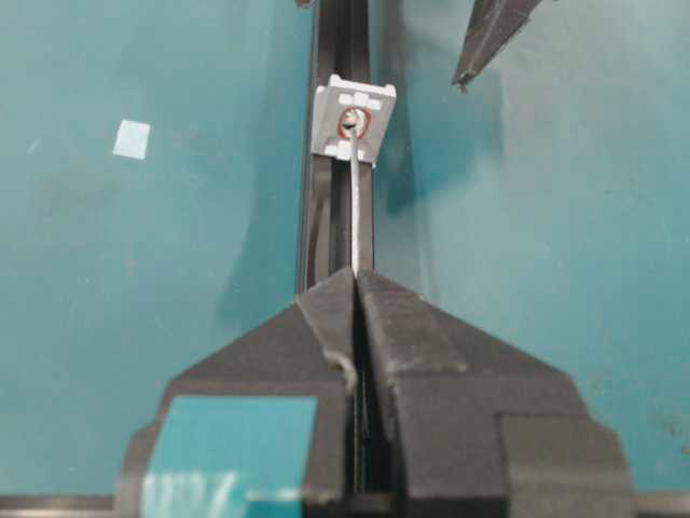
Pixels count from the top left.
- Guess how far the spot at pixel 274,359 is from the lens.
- Its depth is about 0.099 metres.
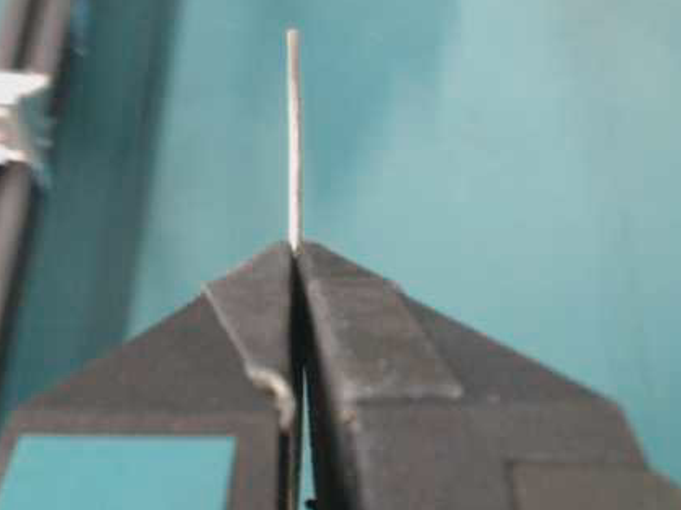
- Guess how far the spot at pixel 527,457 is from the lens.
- Its depth is about 0.085 metres.
